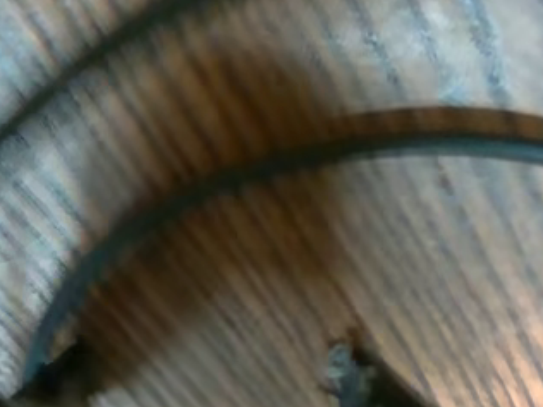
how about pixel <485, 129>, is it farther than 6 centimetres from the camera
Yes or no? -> Yes
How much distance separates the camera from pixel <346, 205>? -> About 8.3 centimetres
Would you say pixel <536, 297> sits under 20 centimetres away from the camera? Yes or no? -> Yes
